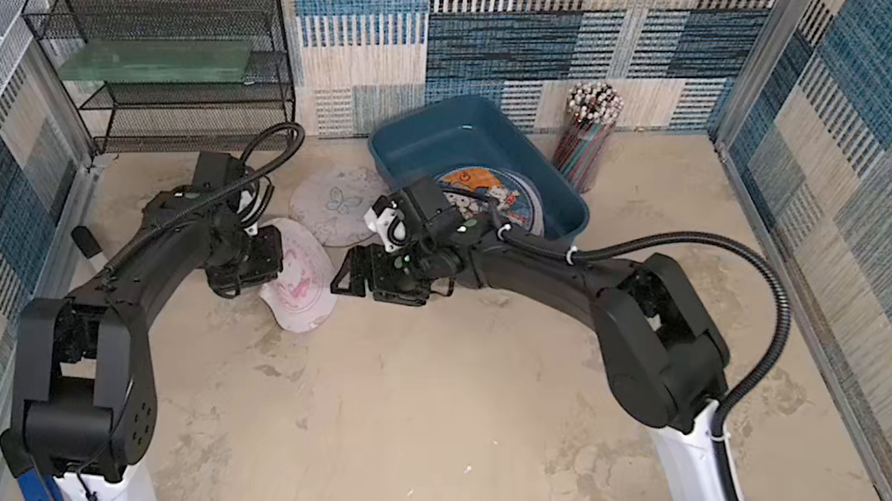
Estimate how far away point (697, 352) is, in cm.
58.0
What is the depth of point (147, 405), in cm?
53.6
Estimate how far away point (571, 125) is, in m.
1.051
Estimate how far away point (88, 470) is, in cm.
53.5
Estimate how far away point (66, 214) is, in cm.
120.2
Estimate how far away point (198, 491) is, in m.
0.851
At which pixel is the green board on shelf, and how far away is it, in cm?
(102, 61), 99.7 cm
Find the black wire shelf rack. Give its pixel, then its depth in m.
(166, 57), 0.992 m
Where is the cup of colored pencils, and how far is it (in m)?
(594, 106), 1.024 m
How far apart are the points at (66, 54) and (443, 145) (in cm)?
65.8
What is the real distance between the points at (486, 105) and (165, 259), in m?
0.745
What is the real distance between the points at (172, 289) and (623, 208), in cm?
79.8
